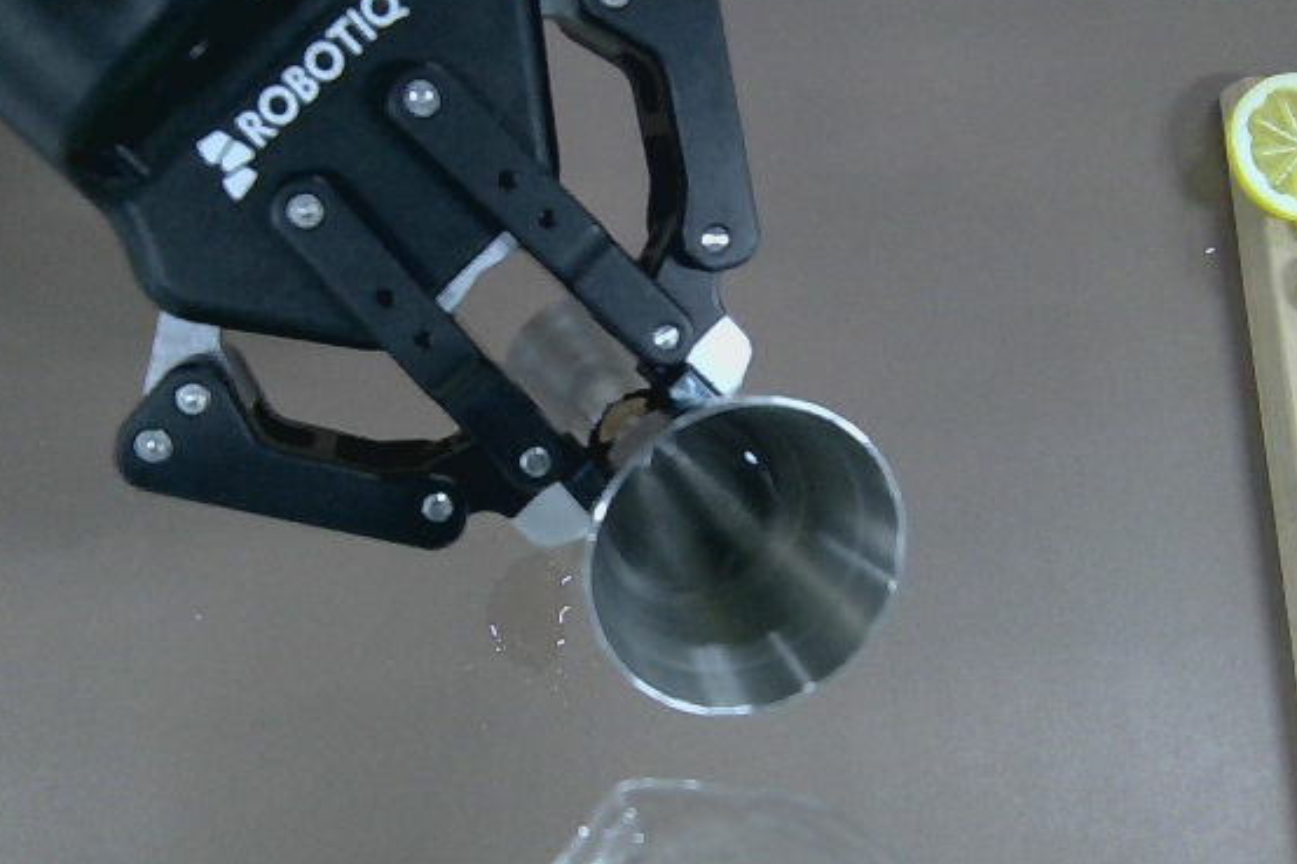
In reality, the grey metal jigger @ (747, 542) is 1.9 inches wide.
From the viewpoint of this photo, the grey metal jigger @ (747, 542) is 7.1 inches away.
